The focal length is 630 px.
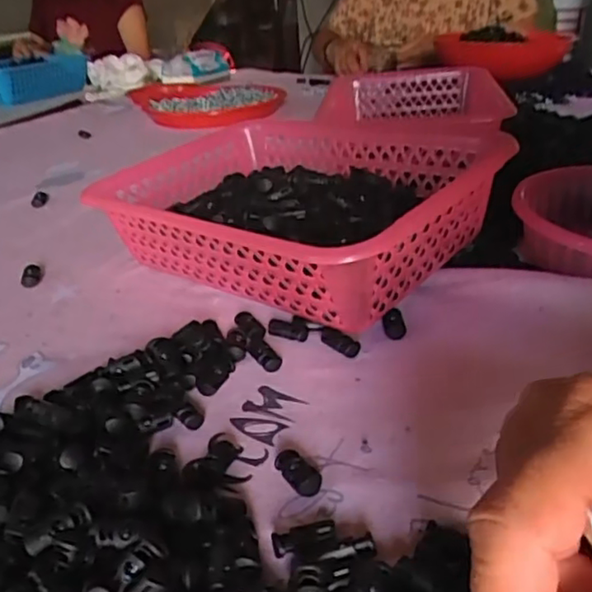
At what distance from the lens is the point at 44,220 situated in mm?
658

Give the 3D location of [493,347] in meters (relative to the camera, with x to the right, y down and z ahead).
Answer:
(0.125, 0.033, 0.398)

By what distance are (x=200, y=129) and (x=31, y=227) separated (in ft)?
1.358

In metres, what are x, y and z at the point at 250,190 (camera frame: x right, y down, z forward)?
(-0.036, -0.084, 0.501)

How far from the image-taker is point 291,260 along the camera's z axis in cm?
38.2

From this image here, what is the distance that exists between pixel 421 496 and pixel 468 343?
13.7 centimetres

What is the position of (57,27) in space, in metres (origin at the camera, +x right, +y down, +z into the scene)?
(-0.603, -0.678, 1.589)

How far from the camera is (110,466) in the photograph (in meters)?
0.306

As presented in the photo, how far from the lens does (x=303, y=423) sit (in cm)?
34.8

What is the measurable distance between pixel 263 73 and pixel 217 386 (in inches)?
40.21

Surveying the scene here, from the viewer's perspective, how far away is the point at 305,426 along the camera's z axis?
0.345 m

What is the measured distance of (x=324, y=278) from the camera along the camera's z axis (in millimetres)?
375

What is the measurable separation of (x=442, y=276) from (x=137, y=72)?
1073mm

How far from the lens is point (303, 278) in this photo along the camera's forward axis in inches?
15.29

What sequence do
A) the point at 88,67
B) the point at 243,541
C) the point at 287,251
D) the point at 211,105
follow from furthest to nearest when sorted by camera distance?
the point at 88,67
the point at 211,105
the point at 287,251
the point at 243,541

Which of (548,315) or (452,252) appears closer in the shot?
(548,315)

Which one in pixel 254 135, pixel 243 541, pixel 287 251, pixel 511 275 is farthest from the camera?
pixel 254 135

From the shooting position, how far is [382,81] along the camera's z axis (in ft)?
2.843

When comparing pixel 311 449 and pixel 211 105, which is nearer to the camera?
pixel 311 449

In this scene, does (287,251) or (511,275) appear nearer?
(287,251)

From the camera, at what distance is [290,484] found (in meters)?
0.302

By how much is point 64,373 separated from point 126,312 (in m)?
0.081

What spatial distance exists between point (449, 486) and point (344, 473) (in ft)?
0.166
